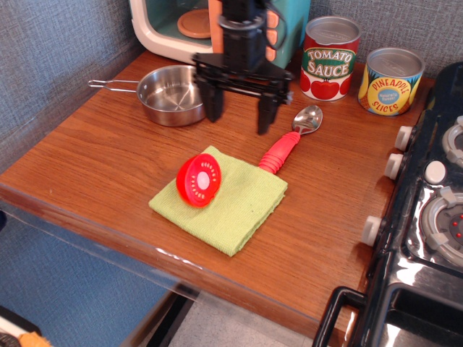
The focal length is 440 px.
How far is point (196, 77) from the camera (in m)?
0.441
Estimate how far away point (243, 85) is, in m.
0.422
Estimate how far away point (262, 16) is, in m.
0.393
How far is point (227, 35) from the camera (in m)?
0.388
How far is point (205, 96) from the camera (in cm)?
43.8
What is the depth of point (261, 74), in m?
0.400
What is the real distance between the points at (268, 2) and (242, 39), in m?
0.037
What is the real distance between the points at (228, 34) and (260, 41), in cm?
3.4
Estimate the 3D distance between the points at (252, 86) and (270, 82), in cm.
1.9
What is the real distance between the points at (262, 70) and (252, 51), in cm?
2.1
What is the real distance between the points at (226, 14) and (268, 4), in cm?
3.7
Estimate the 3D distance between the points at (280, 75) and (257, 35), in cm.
4.1
